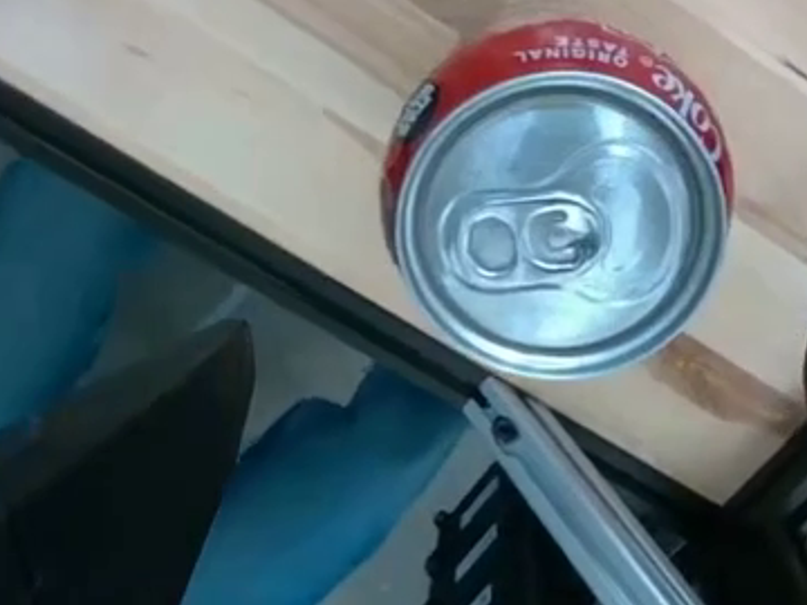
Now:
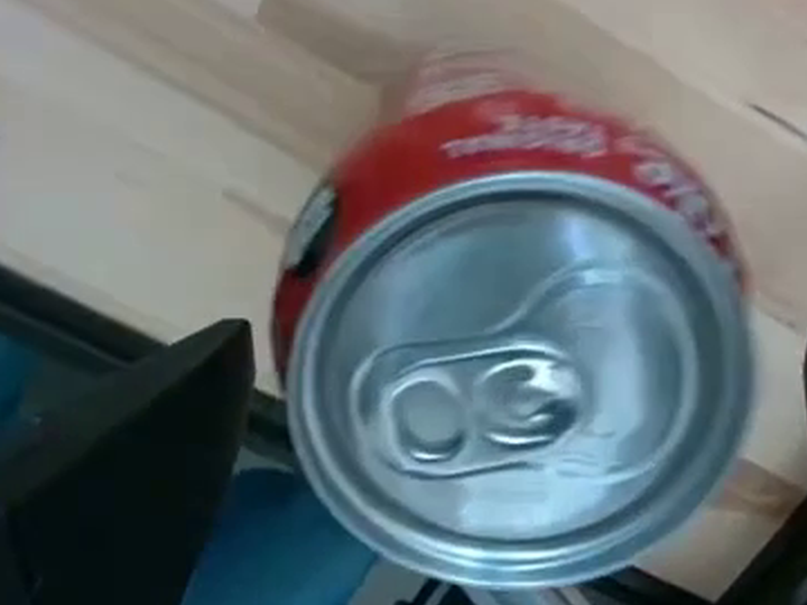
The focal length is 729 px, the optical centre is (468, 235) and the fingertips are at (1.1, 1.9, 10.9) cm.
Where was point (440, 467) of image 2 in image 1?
[496, 282]
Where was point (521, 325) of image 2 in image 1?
[560, 182]
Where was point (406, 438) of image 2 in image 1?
[475, 259]
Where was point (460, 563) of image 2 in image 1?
[505, 358]
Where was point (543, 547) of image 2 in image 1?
[566, 354]
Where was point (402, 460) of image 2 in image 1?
[470, 275]
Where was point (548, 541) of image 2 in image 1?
[569, 350]
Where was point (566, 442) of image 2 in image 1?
[586, 271]
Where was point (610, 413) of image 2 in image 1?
[619, 251]
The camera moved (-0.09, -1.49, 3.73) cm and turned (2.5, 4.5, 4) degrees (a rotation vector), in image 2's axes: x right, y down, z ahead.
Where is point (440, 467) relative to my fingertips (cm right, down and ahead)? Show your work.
Same point in image 1: (496, 282)
Lens distortion: small
With the camera's turn undone = (496, 282) rotated by (-2.5, -4.5, -4) degrees = (443, 314)
Parallax in y = 314 − 467 = -153 px
Pixels from centre = 314 − 235 = 79 px
Depth = (focal length × move down − pixels from centre × move ahead) ÷ parallax = (729 × (-1.49) − 79 × 3.73) ÷ (-153) = (-1086.21 − 294.67) ÷ (-153) = -1380.88 ÷ (-153) = 9.0 cm
Right of the camera = (x − centre x) × depth ÷ focal length = (440 − 468) × 9.0 ÷ 729 = -0.3 cm
Down from the camera = (y − centre y) × depth ÷ focal length = (467 − 235) × 9.0 ÷ 729 = 2.9 cm
Offset = (right, down, depth) − fingertips = (-0.3, 2.9, 9.0) − (1.1, 1.9, 10.9) = (-1.4, 1.0, -1.9) cm
Would closing now pinch that exact spot? yes
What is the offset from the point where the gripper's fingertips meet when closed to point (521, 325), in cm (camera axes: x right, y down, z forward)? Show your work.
Same point in image 1: (560, 182)
Lens distortion: small
With the camera's turn undone = (560, 182) rotated by (-2.5, -4.5, -4) degrees = (499, 210)
Parallax in y = 210 − 325 = -115 px
Pixels from centre = 210 − 235 = -25 px
Depth = (focal length × move down − pixels from centre × move ahead) ÷ parallax = (729 × (-1.49) − (-25) × 3.73) ÷ (-115) = (-1086.21 − (-93.25)) ÷ (-115) = -992.96 ÷ (-115) = 8.6 cm
Right of the camera = (x − centre x) × depth ÷ focal length = (521 − 468) × 8.6 ÷ 729 = 0.6 cm
Down from the camera = (y − centre y) × depth ÷ focal length = (325 − 235) × 8.6 ÷ 729 = 1.1 cm
Offset = (right, down, depth) − fingertips = (0.6, 1.1, 8.6) − (1.1, 1.9, 10.9) = (-0.5, -0.8, -2.3) cm
Would closing now pinch that exact spot? maybe
